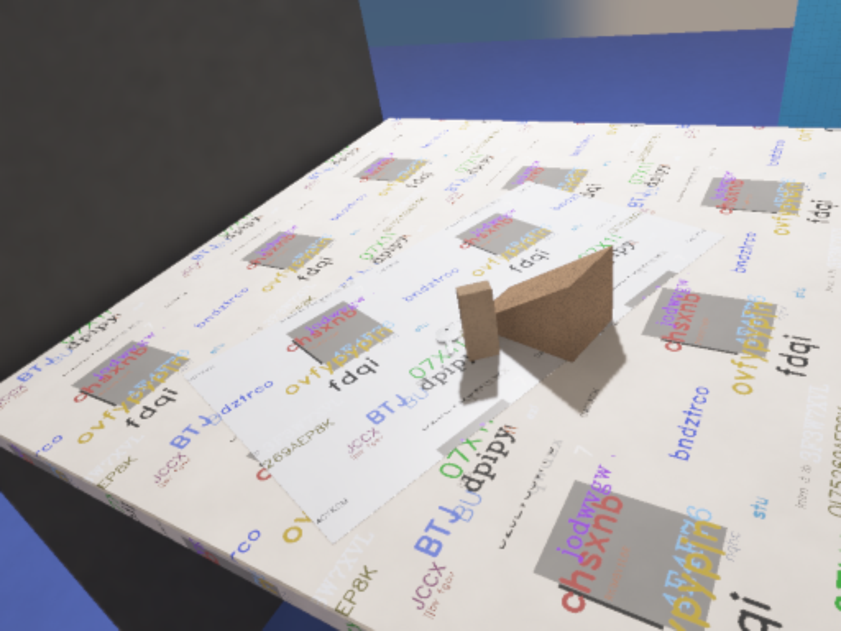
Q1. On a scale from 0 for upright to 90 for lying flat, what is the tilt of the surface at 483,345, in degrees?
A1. 0

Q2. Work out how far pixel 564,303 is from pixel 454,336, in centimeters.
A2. 14.0

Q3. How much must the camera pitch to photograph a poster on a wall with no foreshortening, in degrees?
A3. 35

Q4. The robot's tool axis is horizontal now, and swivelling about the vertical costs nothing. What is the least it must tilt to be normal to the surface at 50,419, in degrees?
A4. 90

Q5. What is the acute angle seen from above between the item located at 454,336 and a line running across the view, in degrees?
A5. 86

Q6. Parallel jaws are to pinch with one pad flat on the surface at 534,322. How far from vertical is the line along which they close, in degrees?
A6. 90

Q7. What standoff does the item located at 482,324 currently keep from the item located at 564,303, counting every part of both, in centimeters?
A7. 1.4

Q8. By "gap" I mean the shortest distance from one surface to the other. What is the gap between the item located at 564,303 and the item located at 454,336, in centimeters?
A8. 1.4

